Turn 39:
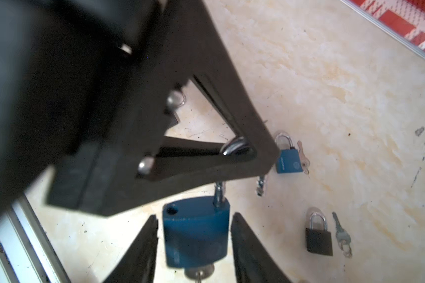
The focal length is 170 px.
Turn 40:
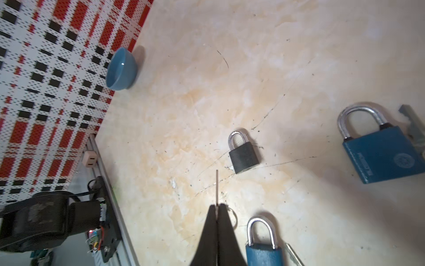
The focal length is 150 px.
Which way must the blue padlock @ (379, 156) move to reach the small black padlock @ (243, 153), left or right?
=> left
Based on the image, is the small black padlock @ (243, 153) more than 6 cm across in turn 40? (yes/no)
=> no
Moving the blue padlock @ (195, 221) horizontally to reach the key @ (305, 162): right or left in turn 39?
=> right
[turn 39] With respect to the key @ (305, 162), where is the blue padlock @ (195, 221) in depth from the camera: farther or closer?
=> closer
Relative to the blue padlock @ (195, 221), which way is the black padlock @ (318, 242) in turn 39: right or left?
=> right
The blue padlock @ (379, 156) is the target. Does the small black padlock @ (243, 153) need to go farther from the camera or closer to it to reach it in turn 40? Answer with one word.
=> closer
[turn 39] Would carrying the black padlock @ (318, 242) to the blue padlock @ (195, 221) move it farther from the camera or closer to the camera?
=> closer
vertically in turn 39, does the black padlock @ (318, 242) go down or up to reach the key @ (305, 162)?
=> up
